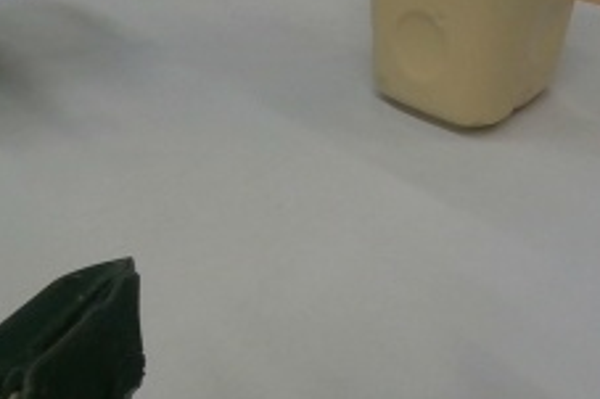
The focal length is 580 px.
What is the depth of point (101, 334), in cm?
7.8
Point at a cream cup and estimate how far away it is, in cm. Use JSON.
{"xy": [474, 25], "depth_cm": 25.1}
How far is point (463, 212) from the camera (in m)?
0.252
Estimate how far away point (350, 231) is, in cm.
24.8
